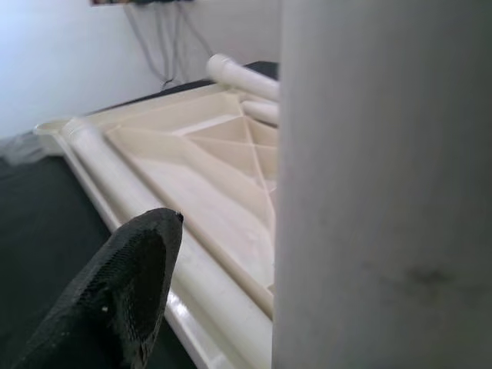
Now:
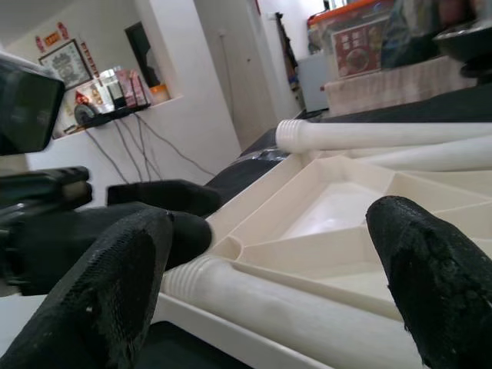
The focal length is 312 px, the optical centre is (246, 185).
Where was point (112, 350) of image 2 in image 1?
on the gripper
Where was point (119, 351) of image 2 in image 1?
on the gripper
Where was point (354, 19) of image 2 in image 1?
out of view
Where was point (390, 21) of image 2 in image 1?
out of view
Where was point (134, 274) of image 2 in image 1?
on the gripper
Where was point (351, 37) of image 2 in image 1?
out of view
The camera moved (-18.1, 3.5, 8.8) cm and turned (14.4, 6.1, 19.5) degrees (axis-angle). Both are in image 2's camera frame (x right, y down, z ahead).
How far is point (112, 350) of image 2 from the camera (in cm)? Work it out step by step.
Same point in image 1: it moves with the camera, so can't triangulate
Estimated depth ≈ 6.5 cm
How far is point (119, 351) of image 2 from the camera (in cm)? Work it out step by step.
Same point in image 1: it moves with the camera, so can't triangulate
Estimated depth ≈ 6.7 cm
